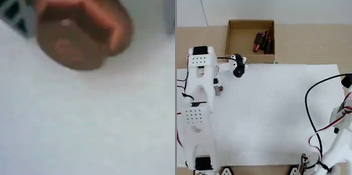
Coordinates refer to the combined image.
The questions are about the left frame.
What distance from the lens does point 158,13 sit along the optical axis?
11.1 centimetres

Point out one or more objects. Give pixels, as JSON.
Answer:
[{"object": "bolt", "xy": [81, 31]}]

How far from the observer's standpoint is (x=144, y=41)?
0.381 feet

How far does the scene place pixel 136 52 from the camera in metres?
0.118

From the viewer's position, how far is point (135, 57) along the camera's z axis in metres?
0.120

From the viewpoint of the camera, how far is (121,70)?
0.122 metres
